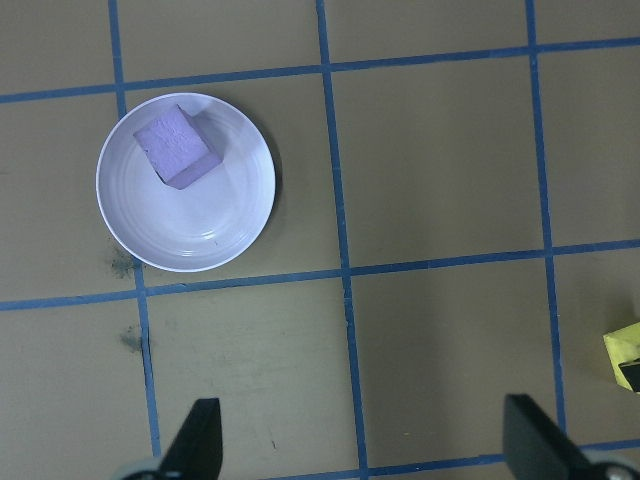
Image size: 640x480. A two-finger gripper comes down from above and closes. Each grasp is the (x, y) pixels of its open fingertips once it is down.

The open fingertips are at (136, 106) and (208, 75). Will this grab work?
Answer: No

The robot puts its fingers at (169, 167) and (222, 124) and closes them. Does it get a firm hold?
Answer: No

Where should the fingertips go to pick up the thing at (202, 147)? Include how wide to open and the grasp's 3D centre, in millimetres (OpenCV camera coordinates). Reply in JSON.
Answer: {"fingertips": [[149, 169], [211, 128]], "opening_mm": 80, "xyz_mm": [-158, -97, 505]}

